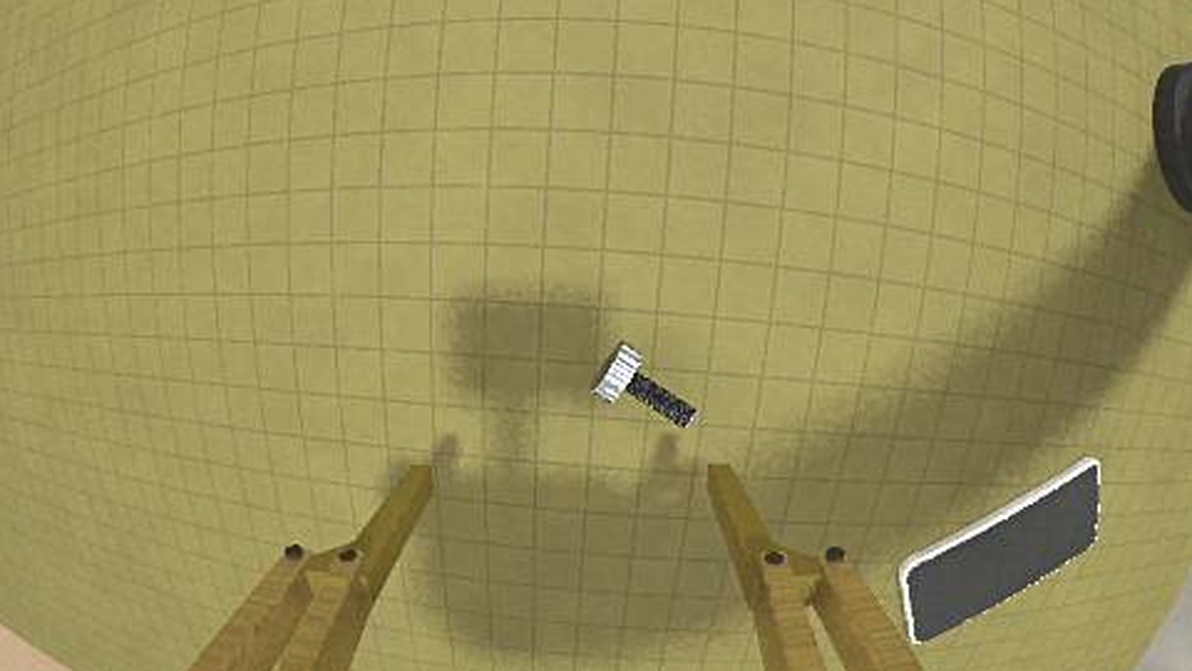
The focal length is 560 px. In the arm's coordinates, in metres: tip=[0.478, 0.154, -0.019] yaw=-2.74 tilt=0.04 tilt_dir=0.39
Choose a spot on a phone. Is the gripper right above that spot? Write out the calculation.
Phone: pixel (1002, 552)
Going straight down, the gripper lands at: (583, 403)
Offset right in the image ≈ 0.229 m
Offset up in the image ≈ -0.085 m
Image right, in the arm's axes = (cos(yaw), sin(yaw)) = (cos(-2.74), sin(-2.74)) = (-0.920, -0.391)
Image up, in the arm's axes = (-sin(yaw), cos(yaw)) = (0.391, -0.920)
Move = offset right * image right + offset up * image up = 0.229 * (-0.920, -0.391) + (-0.085) * (0.391, -0.920) = (-0.244, -0.011) m
Goal = tip + move = (0.478, 0.154) + (-0.244, -0.011) = (0.234, 0.143) m
Distance to move = sqrt((-0.244)^2 + (-0.011)^2) = 0.244 m
Lined up (within 0.02 m)? 0.244 >= 0.02, so no
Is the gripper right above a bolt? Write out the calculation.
Bolt: pixel (639, 386)
Going straight down, the gripper lands at: (583, 403)
Offset right in the image ≈ 0.023 m
Offset up in the image ≈ 0.013 m
Image right, in the arm's axes = (cos(yaw), sin(yaw)) = (cos(-2.74), sin(-2.74)) = (-0.920, -0.391)
Image up, in the arm's axes = (-sin(yaw), cos(yaw)) = (0.391, -0.920)
Move = offset right * image right + offset up * image up = 0.023 * (-0.920, -0.391) + 0.013 * (0.391, -0.920) = (-0.016, -0.021) m
Goal = tip + move = (0.478, 0.154) + (-0.016, -0.021) = (0.462, 0.133) m
Distance to move = sqrt((-0.016)^2 + (-0.021)^2) = 0.026 m
Lined up (within 0.02 m)? 0.026 >= 0.02, so no
